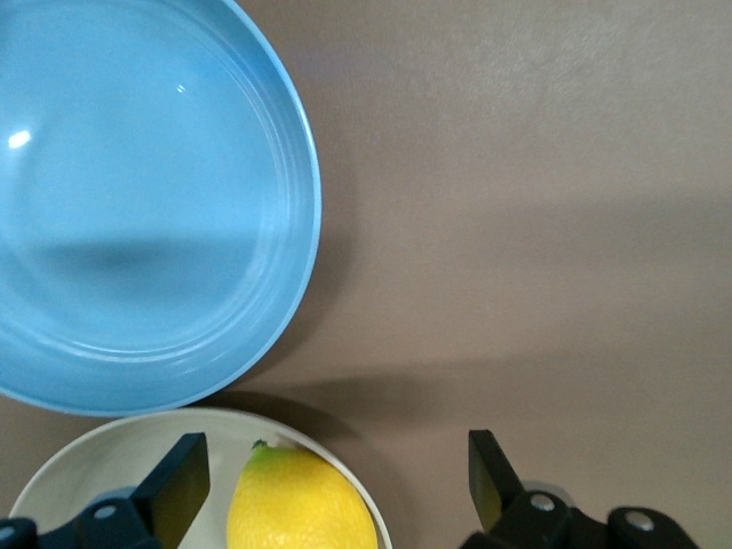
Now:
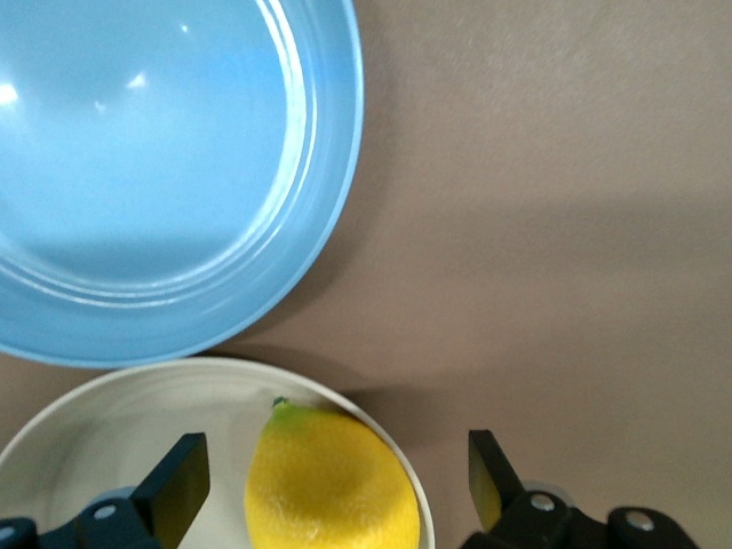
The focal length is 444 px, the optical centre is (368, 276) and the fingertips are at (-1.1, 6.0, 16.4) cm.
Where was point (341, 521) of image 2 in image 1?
out of view
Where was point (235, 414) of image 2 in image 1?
[223, 454]
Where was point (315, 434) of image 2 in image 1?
[285, 474]
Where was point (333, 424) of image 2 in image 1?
[302, 466]
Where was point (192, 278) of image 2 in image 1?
[190, 337]
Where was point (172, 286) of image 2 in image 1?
[174, 342]
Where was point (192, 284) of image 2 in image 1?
[190, 342]
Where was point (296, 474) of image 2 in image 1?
[267, 509]
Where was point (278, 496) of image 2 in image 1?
[252, 528]
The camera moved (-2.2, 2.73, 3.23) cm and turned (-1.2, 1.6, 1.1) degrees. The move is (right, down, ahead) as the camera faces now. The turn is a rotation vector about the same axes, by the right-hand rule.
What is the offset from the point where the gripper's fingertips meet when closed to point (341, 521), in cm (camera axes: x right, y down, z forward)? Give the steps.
Match in image 1: out of view, so can't triangulate
Depth by eye ~ 16.1 cm
Right of the camera = (x - centre x) * depth / focal length = (341 - 368) * 16.1 / 444 = -1.0 cm
Down from the camera = (y - centre y) * depth / focal length = (521 - 276) * 16.1 / 444 = 8.9 cm
Offset = (right, down, depth) - fingertips = (-1.0, 8.9, 16.1) - (-1.1, 6.0, 16.4) = (0.1, 2.9, -0.3) cm
If I closed now, would that point be between the fingertips? no
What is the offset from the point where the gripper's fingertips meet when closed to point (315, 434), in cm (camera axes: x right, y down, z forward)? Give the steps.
Match in image 1: (285, 474)
Lens distortion: small
Corrected for the turn = (285, 474) rotated by (1.2, -1.6, -1.1) degrees = (277, 466)
Parallax in x = 277 - 315 = -38 px
Pixels from centre = 277 - 368 = -91 px
Depth = (focal length * move right - pixels from centre * move ahead) / parallax = (444 * (-2.2) - (-91) * 3.23) / (-38) = (-976.8 - (-293.93)) / (-38) = -682.87 / (-38) = 18.0 cm
Right of the camera = (x - centre x) * depth / focal length = (315 - 368) * 18.0 / 444 = -2.1 cm
Down from the camera = (y - centre y) * depth / focal length = (434 - 276) * 18.0 / 444 = 6.4 cm
Offset = (right, down, depth) - fingertips = (-2.1, 6.4, 18.0) - (-1.1, 6.0, 16.4) = (-1.0, 0.4, 1.6) cm
If I closed now, would that point be between the fingertips? no
